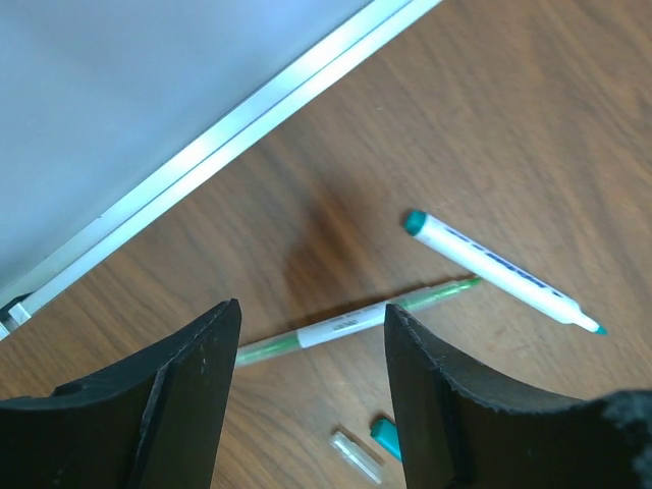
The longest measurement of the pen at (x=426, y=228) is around 4 inches.
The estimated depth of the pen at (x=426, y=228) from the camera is 7 inches.
